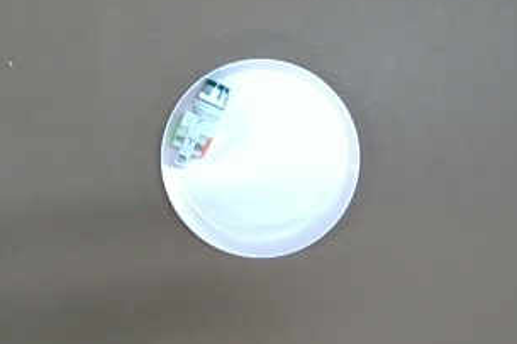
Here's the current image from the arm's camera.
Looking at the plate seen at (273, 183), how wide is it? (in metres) 0.184 metres
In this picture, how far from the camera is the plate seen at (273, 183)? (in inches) 24.5 inches
